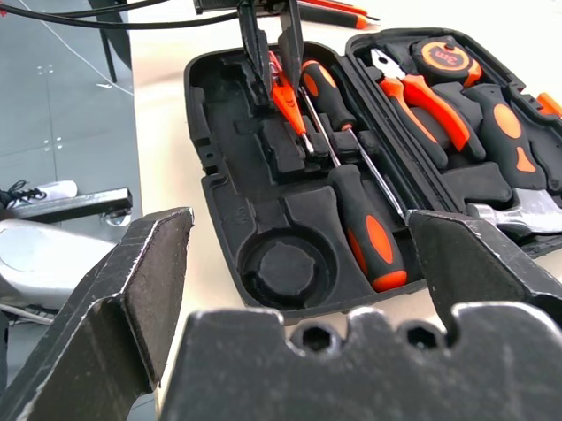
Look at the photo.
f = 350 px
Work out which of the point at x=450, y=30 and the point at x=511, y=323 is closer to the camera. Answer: point at x=511, y=323
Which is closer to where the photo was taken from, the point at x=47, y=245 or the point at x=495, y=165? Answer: point at x=495, y=165
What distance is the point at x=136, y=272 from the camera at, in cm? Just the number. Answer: 6.1
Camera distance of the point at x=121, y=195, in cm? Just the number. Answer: 96.3
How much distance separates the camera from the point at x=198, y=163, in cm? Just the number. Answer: 27.0
